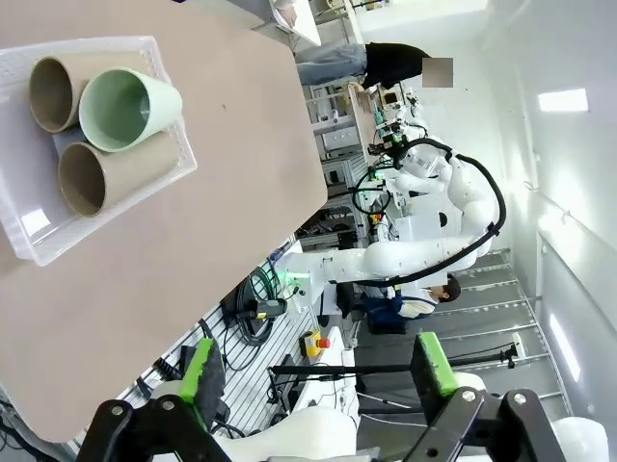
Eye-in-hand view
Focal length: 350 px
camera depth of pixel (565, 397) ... 2605 mm.
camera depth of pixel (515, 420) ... 80 mm.
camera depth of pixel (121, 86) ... 319 mm.
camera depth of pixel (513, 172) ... 3854 mm.
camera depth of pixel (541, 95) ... 2765 mm.
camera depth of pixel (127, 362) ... 393 mm.
